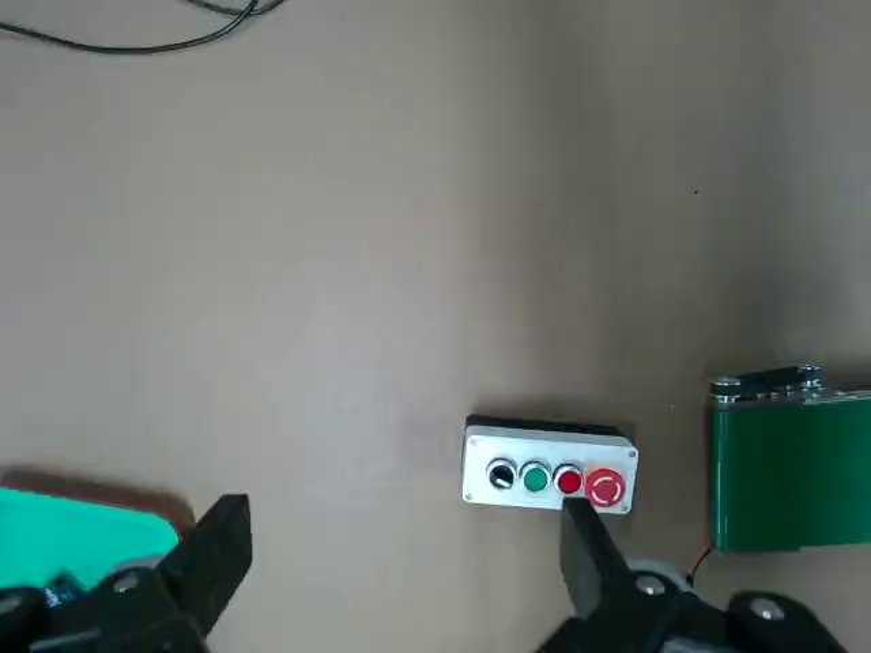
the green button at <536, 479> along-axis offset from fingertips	34.6 cm
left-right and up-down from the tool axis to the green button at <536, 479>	Right by 9.9 cm; down by 13.6 cm
